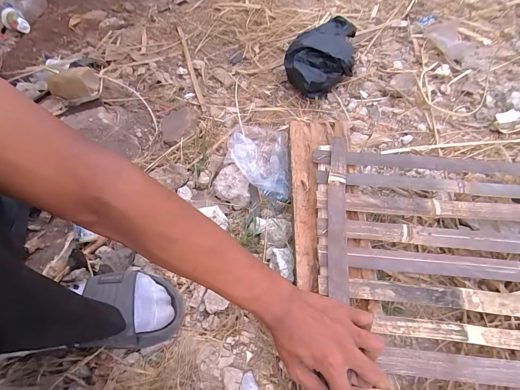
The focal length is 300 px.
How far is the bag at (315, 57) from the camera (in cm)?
73.4
